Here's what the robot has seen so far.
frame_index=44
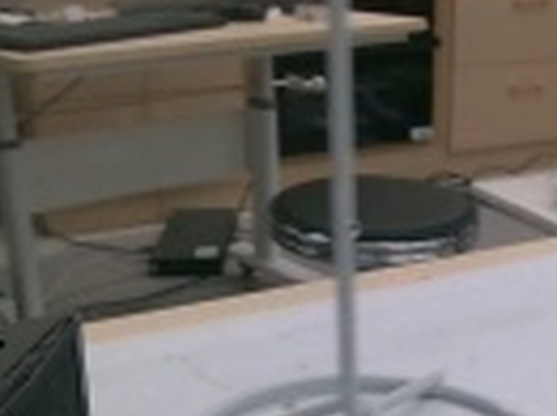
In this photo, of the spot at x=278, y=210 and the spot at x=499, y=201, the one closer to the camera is the spot at x=278, y=210.
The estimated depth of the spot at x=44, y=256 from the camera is 2.6 metres.
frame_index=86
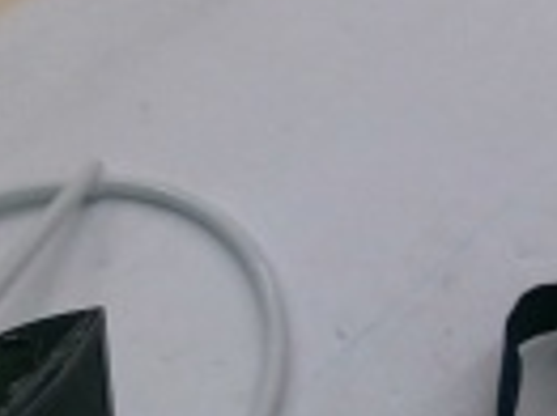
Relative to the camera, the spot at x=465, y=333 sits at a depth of 0.2 metres.
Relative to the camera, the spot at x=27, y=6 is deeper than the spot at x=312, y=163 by 0.1 metres.
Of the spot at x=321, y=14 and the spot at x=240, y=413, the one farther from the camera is the spot at x=321, y=14.
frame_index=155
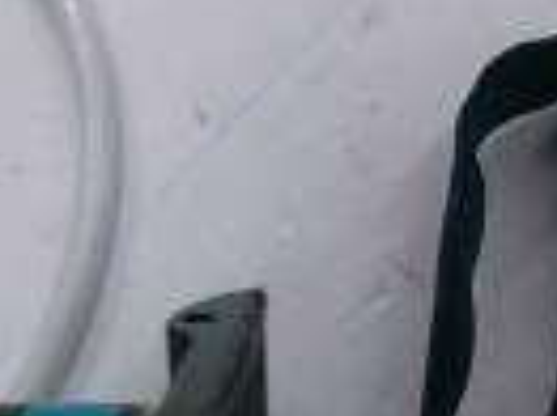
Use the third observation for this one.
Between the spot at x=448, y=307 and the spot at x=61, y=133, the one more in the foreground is the spot at x=448, y=307.
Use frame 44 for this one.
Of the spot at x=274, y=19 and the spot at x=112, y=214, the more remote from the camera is the spot at x=112, y=214.
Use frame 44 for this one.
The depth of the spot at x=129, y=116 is 2.7 metres.
